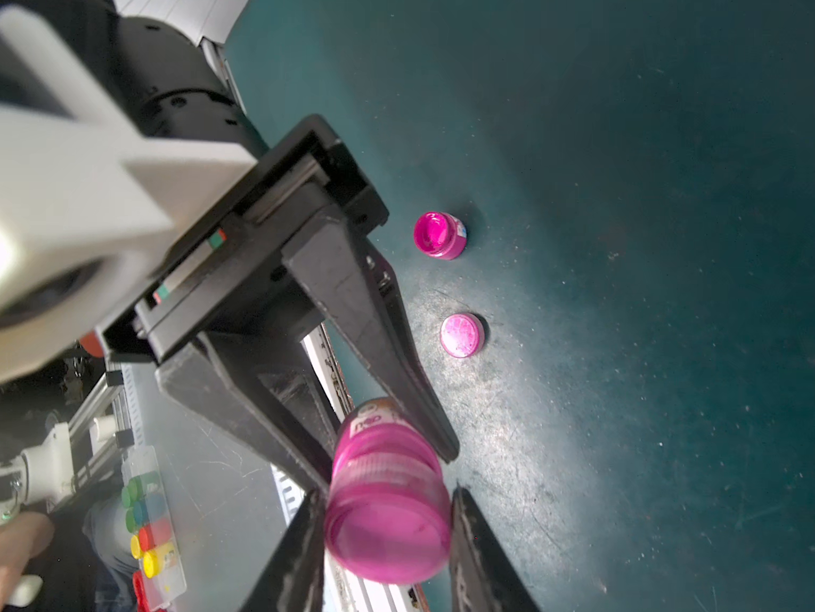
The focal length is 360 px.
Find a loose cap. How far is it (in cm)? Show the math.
Position in the image: (462, 334)
Endpoints: (440, 335), (484, 335)
Span in the image = 484 − 440 = 44 px
Physical span ≈ 3.4 cm
Distance = focal length × physical span ÷ span in the image = 360 × 3.4 ÷ 44 = 27.8 cm
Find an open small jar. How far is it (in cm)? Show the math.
Position in the image: (439, 237)
Endpoints: (413, 230), (466, 240)
Span in the image = √((466 − 413)² + (240 − 230)²) = 54 px
Physical span ≈ 4.1 cm
Distance = focal length × physical span ÷ span in the image = 360 × 4.1 ÷ 54 = 27.3 cm
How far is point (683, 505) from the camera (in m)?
0.208
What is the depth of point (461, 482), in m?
0.287
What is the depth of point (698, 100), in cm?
20.7
